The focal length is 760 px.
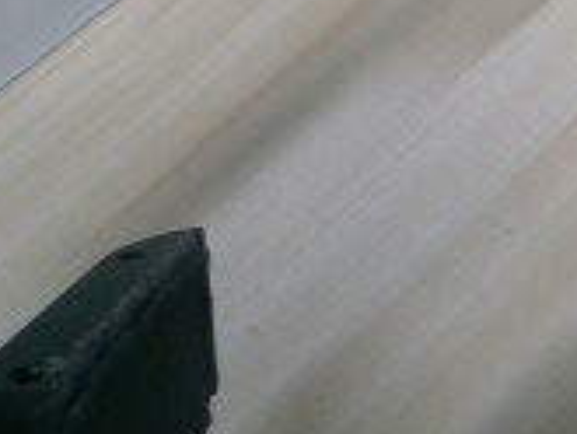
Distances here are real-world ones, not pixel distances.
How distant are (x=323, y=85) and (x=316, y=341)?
0.050 meters

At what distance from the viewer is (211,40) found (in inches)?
6.09

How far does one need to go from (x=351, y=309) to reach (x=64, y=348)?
67mm

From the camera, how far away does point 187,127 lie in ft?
0.488

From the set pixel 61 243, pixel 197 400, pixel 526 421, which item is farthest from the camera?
pixel 61 243

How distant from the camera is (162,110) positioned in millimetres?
151

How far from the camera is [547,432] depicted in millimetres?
120

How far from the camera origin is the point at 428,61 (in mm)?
147

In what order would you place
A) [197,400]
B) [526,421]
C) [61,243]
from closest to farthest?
[197,400]
[526,421]
[61,243]

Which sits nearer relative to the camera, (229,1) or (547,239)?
(547,239)

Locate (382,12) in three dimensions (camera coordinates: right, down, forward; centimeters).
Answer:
(1.9, -4.1, 15.2)

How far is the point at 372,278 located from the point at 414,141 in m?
0.028

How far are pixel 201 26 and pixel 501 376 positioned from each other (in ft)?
0.292

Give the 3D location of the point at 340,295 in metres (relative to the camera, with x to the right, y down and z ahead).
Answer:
(0.010, 0.014, 0.133)

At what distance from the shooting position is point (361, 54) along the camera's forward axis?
0.150 meters

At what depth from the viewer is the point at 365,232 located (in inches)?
5.38

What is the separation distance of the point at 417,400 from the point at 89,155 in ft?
0.245

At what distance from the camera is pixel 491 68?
0.145m

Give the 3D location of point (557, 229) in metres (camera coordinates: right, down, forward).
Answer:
(0.049, 0.002, 0.132)

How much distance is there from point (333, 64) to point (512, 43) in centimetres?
3.6

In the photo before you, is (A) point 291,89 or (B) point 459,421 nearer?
(B) point 459,421

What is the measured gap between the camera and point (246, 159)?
14.5cm

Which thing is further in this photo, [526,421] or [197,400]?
[526,421]
